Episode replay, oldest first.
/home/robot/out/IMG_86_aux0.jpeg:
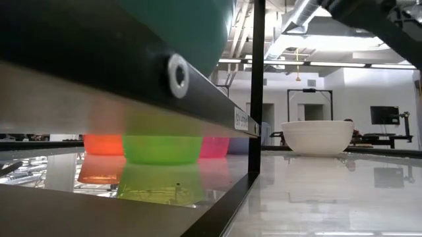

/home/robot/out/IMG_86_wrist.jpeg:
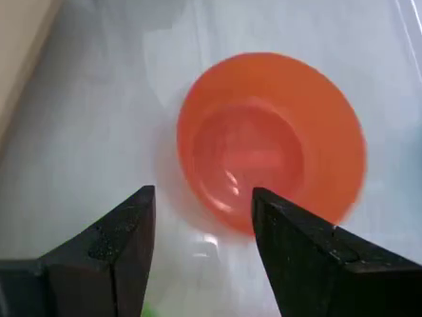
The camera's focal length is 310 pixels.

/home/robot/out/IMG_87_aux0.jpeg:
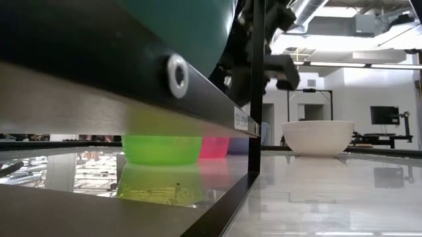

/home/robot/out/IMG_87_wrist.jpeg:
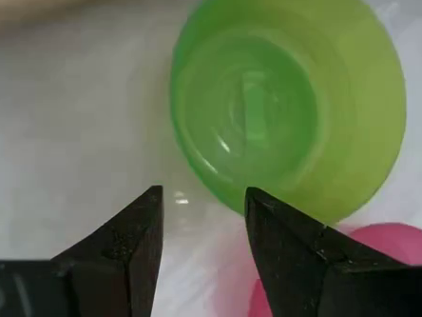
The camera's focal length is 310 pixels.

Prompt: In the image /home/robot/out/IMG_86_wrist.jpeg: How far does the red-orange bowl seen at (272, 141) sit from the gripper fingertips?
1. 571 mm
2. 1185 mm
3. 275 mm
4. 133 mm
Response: 4

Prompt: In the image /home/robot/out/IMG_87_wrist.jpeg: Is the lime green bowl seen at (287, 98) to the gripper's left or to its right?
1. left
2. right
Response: 2

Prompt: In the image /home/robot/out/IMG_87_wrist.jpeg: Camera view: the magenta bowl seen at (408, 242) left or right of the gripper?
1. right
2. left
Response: 1

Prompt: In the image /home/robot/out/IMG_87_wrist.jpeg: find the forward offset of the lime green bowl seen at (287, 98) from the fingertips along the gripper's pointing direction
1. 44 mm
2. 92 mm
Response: 2

